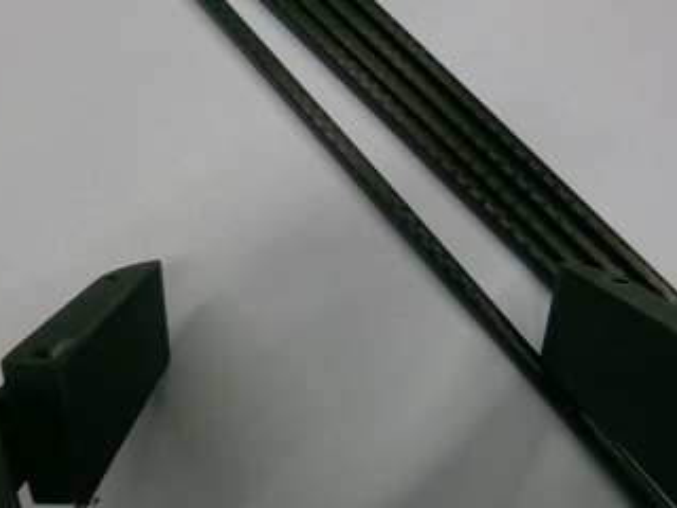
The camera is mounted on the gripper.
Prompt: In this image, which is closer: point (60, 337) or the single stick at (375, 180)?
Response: Point (60, 337)

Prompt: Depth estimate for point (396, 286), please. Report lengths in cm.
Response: 11.2 centimetres

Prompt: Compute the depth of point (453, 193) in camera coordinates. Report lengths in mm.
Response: 121 millimetres

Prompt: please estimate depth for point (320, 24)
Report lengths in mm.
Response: 134 millimetres

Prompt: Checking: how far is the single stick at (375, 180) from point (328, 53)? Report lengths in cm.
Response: 4.2 centimetres

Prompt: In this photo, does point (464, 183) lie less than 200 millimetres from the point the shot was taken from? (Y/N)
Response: Y

